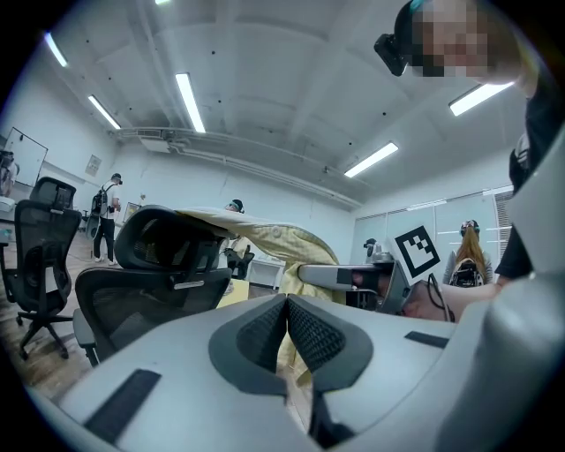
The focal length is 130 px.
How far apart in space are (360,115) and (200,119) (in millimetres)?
2993

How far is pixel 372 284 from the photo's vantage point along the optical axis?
15.0 cm

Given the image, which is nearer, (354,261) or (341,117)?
(341,117)

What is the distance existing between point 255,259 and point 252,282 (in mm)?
722

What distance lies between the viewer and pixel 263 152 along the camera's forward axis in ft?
10.662

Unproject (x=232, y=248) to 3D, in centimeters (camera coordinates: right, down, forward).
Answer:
(-84.8, 35.5, 211.3)

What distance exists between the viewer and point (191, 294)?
1.069 ft

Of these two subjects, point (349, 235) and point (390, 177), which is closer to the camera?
point (390, 177)

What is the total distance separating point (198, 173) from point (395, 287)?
4169mm

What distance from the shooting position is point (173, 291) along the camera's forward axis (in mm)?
265

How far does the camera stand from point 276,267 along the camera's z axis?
11.513ft

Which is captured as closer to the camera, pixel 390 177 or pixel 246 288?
pixel 246 288

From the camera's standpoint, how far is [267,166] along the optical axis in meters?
3.352

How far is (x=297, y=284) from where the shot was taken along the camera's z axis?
18.9 centimetres

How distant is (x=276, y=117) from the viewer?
2530 mm

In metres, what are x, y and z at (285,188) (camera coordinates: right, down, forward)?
(0.050, -1.091, 3.659)

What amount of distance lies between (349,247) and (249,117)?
177.96 inches
